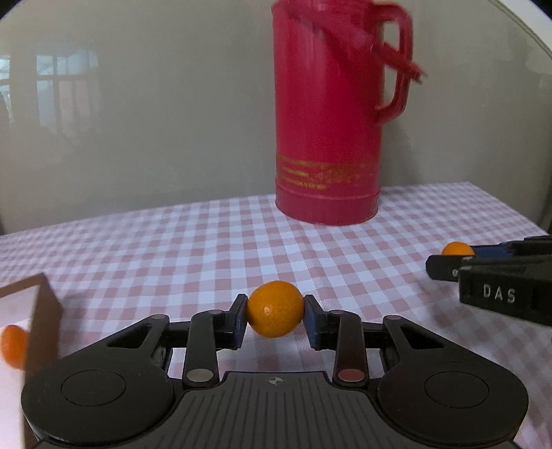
Which is closer to the camera if you compare the spot at (448, 153) and the spot at (110, 124)? Format: JSON
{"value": "spot at (110, 124)"}
What's the range from the camera to the spot at (273, 242) (inches)? Roughly is fine. Format: JSON
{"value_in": 11}
Let me know how far beyond the spot at (118, 49) the spot at (386, 170) sits along the viewing direction. Report lengths in inches. Roughly is fine. Format: JSON
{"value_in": 7}
